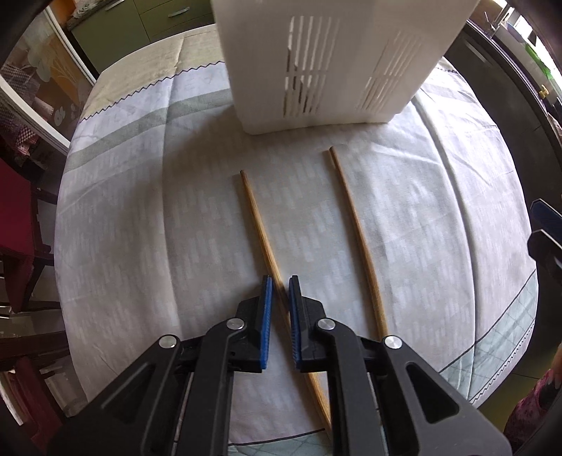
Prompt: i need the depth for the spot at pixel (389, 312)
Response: 12.8 centimeters from the camera.

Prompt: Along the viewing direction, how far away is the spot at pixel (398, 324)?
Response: I'd say 12.6 centimeters.

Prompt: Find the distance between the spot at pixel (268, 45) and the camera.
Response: The spot at pixel (268, 45) sits about 7.3 centimeters away.

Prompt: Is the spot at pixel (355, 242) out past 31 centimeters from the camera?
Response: no

